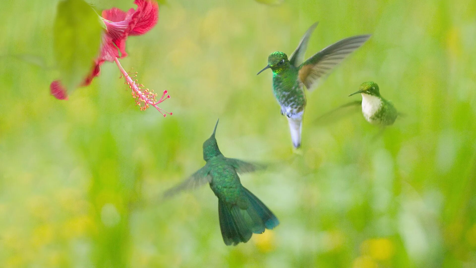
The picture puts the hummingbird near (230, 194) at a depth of 21 inches.
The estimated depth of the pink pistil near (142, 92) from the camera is 21 inches.
